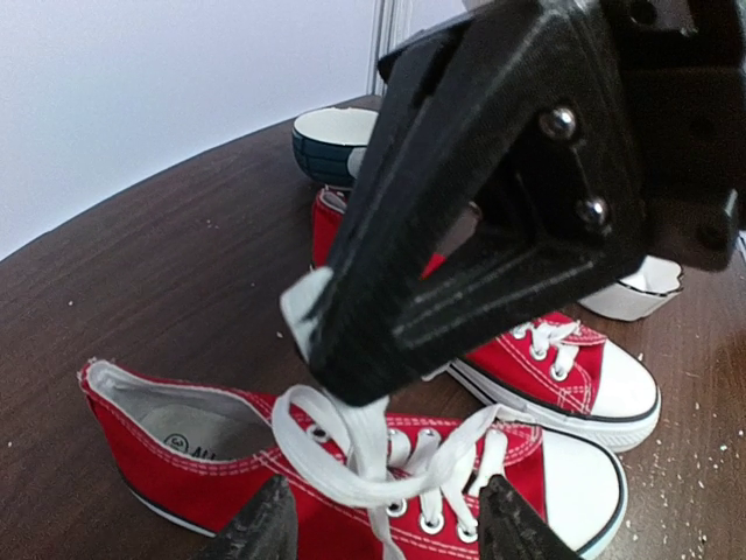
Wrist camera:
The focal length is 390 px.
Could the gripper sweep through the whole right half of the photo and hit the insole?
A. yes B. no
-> B
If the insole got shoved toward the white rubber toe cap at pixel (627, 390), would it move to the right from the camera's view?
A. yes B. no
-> A
